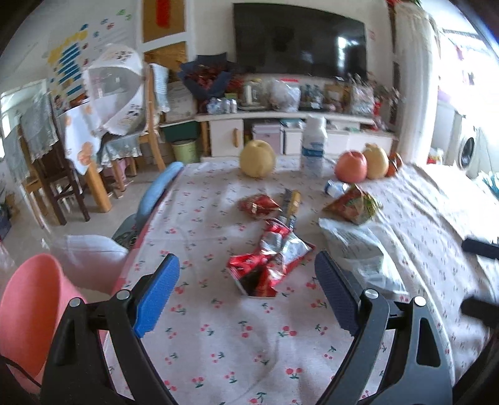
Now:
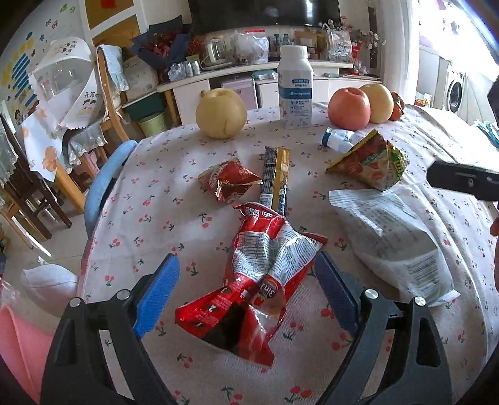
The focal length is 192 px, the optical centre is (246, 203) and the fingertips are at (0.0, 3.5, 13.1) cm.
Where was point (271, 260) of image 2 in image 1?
[281, 247]
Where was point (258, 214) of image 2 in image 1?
[276, 224]
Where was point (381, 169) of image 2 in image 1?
[357, 210]
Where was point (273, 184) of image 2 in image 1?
[287, 212]
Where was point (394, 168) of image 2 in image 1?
[368, 210]
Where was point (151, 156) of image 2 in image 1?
[199, 179]
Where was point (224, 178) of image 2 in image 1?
[258, 203]
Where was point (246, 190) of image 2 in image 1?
[269, 212]
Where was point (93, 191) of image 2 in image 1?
[150, 194]
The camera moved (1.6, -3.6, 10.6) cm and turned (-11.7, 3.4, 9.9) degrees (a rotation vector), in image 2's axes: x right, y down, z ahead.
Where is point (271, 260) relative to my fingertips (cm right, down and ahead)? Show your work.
Same point in image 1: (281, 247)
Lens distortion: small
Without the rotation = (281, 247) rotated by (11.7, -3.4, -9.9) degrees = (272, 202)
Parallax in y = 202 - 260 = -58 px
Pixels from centre = 202 - 203 = -1 px
Depth = (focal length × move down - pixels from centre × move ahead) / parallax = (192 × (-3.6) - (-1) × 10.6) / (-58) = (-691.2 - (-10.6)) / (-58) = -680.6 / (-58) = 11.7 cm
Right of the camera = (x - centre x) × depth / focal length = (271 - 246) × 11.7 / 192 = 1.5 cm
Down from the camera = (y - centre y) × depth / focal length = (260 - 203) × 11.7 / 192 = 3.5 cm
Offset = (right, down, depth) - fingertips = (1.5, 3.5, 11.7) - (0.0, 3.5, 13.1) = (1.5, 0.0, -1.4) cm
Between the fingers? yes
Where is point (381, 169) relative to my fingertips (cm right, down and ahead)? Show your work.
Same point in image 1: (357, 210)
Lens distortion: too large to triangulate
Depth by eye ≈ 15.1 cm
Right of the camera ≈ 13.1 cm
Down from the camera ≈ -3.3 cm
Offset = (right, down, depth) - fingertips = (13.1, -3.3, 15.1) - (0.0, 3.5, 13.1) = (13.1, -6.8, 2.0) cm
Between the fingers? no
